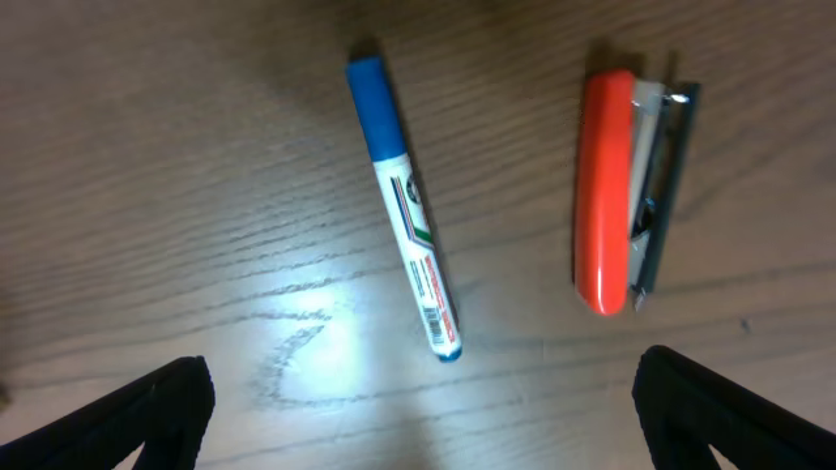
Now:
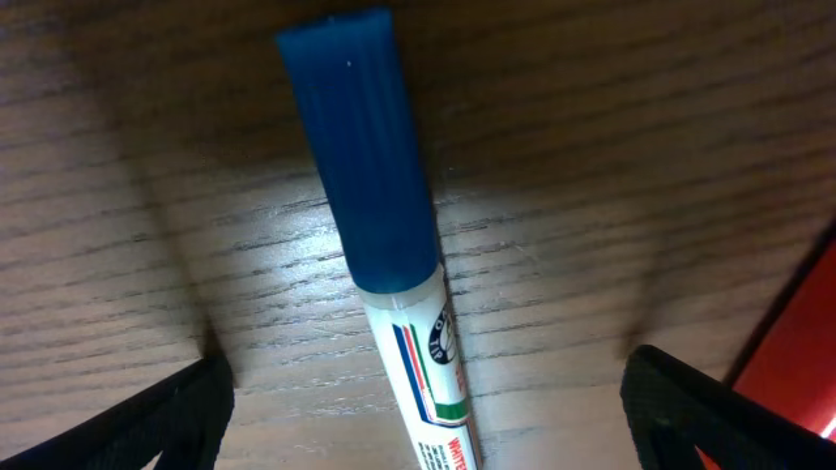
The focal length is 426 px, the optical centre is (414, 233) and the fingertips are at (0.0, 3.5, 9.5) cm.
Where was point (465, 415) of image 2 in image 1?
[432, 241]
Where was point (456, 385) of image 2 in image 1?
[425, 219]
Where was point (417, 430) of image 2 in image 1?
[408, 250]
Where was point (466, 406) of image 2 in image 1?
[431, 237]
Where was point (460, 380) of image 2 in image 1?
[425, 218]
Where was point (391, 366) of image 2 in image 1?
[392, 206]
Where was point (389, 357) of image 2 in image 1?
[391, 199]
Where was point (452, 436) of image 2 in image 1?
[426, 253]
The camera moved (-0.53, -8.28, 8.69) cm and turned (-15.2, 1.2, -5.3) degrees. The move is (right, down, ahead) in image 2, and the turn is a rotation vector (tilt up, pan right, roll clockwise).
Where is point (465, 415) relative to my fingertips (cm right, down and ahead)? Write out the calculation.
In image 1: (432, 241)
Lens distortion: small
Without the rotation = (432, 241) rotated by (15.2, -1.2, 5.3) degrees = (428, 127)
Disparity in y = 127 - 415 = -288 px
Pixels from centre = 127 - 233 = -106 px
Depth = (focal length × move down - pixels from centre × move ahead) / disparity = (426 × (-8.28) - (-106) × 8.69) / (-288) = (-3527.28 - (-921.14)) / (-288) = -2606.14 / (-288) = 9.0 cm
Right of the camera = (x - centre x) × depth / focal length = (465 - 414) × 9.0 / 426 = 1.1 cm
Down from the camera = (y - centre y) × depth / focal length = (415 - 233) × 9.0 / 426 = 3.8 cm
From the fingertips = (right, down, depth) - fingertips = (1.1, 3.8, 9.0) - (0.0, 3.5, 9.5) = (1.1, 0.3, -0.5) cm
Between the fingers? yes
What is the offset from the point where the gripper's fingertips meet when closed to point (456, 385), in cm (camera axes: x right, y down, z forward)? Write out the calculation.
In image 1: (425, 219)
Lens distortion: small
Without the rotation = (425, 219) rotated by (15.2, -1.2, 5.3) degrees = (423, 103)
Disparity in y = 103 - 385 = -282 px
Pixels from centre = 103 - 233 = -130 px
Depth = (focal length × move down - pixels from centre × move ahead) / disparity = (426 × (-8.28) - (-130) × 8.69) / (-282) = (-3527.28 - (-1129.7)) / (-282) = -2397.58 / (-282) = 8.5 cm
Right of the camera = (x - centre x) × depth / focal length = (456 - 414) × 8.5 / 426 = 0.8 cm
Down from the camera = (y - centre y) × depth / focal length = (385 - 233) × 8.5 / 426 = 3.0 cm
From the fingertips = (right, down, depth) - fingertips = (0.8, 3.0, 8.5) - (0.0, 3.5, 9.5) = (0.8, -0.5, -1.0) cm
Between the fingers? yes
